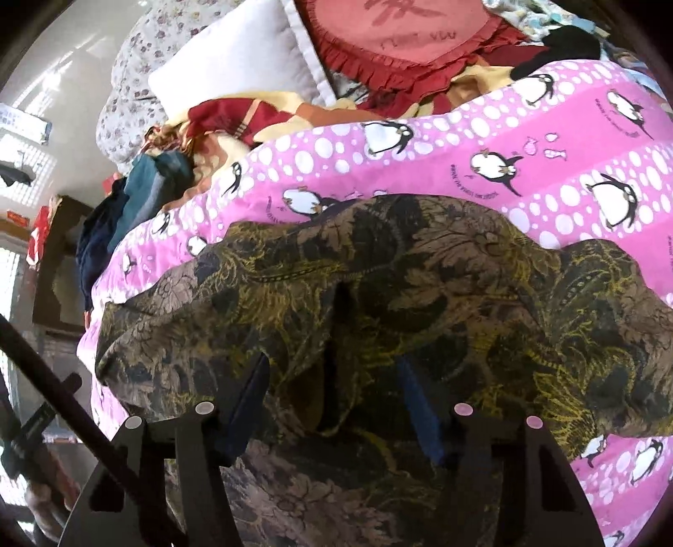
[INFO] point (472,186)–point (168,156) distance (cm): 57
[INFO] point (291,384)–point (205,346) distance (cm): 8
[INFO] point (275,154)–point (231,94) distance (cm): 24
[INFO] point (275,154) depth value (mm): 243
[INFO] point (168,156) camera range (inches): 17
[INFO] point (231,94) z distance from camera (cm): 33
